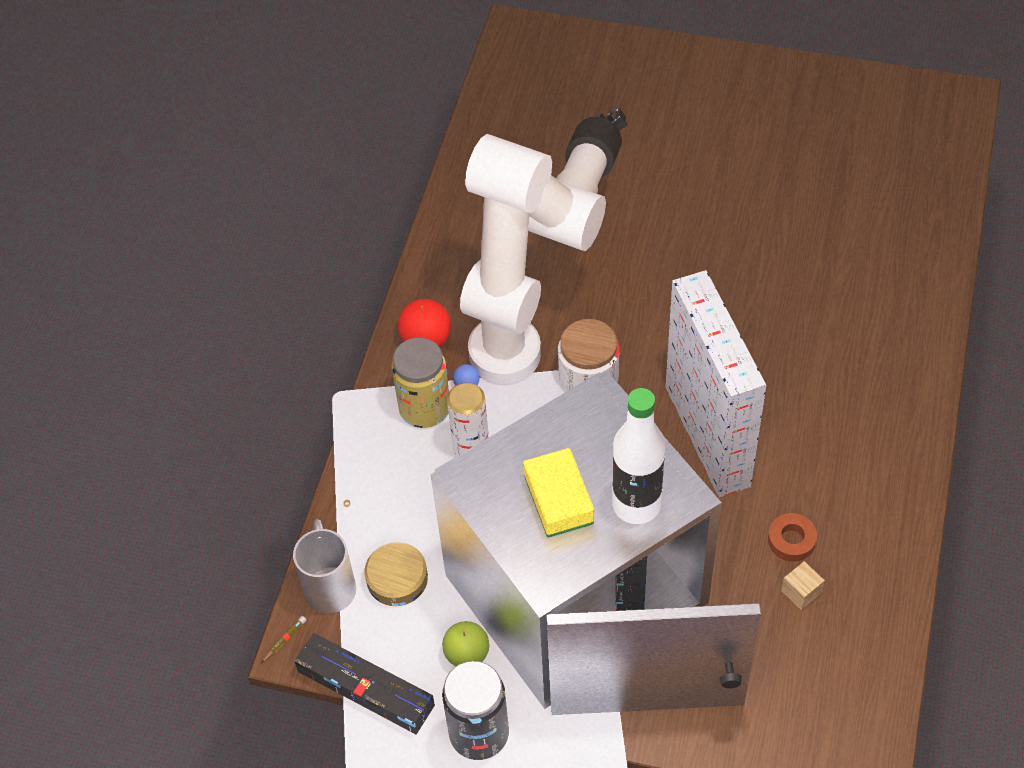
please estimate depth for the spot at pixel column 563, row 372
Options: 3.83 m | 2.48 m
2.48 m
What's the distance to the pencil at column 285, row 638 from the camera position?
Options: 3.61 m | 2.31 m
2.31 m
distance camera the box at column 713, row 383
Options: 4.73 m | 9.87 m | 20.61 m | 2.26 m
2.26 m
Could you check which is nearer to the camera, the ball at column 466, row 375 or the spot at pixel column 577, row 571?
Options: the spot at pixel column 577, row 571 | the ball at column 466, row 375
the spot at pixel column 577, row 571
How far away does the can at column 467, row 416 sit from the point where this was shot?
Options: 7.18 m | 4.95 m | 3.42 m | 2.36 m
2.36 m
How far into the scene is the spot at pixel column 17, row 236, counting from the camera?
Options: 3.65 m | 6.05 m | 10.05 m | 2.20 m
3.65 m
